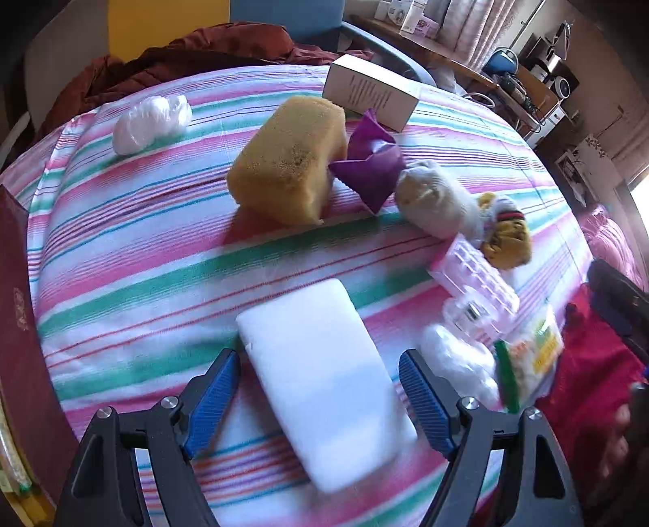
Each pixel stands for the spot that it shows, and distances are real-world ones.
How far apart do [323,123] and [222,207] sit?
82mm

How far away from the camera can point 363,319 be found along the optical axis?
0.462ft

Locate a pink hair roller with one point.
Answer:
(475, 280)

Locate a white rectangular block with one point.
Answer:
(321, 377)

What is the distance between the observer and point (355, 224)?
0.541 ft

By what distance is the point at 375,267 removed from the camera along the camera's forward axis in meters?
0.155

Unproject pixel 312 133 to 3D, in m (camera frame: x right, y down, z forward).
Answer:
(-0.004, -0.082, 0.120)

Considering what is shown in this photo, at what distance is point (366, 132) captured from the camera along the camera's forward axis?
0.138 m

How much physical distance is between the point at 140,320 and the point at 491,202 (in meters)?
0.263

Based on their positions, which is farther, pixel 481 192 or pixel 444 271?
pixel 481 192

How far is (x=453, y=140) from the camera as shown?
25.4cm

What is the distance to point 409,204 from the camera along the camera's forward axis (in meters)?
0.139

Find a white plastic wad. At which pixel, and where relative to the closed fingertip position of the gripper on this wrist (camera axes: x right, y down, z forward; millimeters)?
(150, 118), offset (-134, -167, 2)

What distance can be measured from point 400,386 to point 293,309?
0.253 ft

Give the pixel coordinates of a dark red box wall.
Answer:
(24, 324)

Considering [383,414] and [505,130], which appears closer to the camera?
[383,414]

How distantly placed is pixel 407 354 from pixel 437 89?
1.654 ft

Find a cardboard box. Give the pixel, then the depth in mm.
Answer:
(371, 91), 195 mm

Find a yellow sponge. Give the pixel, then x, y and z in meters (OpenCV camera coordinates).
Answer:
(288, 160), at (-0.015, -0.062, 0.115)

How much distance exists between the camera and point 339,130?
0.128 meters

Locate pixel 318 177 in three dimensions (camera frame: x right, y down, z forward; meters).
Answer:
(0.000, -0.055, 0.122)

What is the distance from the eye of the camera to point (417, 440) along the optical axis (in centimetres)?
11.8

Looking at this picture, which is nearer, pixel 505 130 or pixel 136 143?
pixel 136 143
